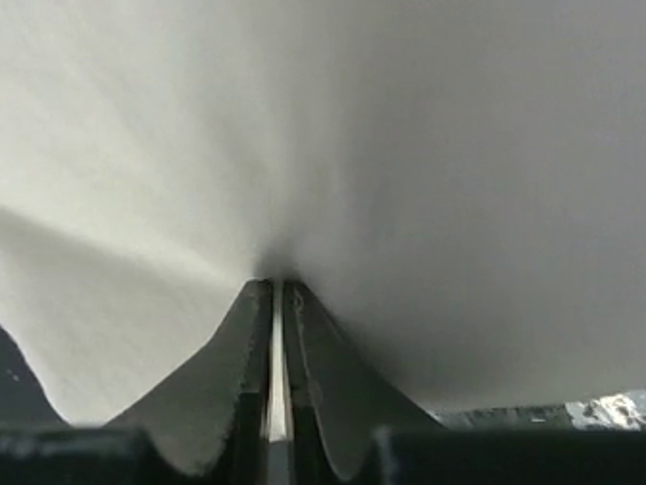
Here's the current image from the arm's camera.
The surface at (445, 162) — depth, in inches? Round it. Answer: About 5 inches.
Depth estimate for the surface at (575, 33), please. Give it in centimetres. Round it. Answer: About 10 centimetres.
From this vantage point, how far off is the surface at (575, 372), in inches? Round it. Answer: About 5 inches.
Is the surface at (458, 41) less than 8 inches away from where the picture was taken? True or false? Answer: True.
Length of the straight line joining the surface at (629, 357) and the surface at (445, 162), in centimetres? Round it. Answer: About 4 centimetres.
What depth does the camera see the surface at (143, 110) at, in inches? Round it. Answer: About 5 inches.
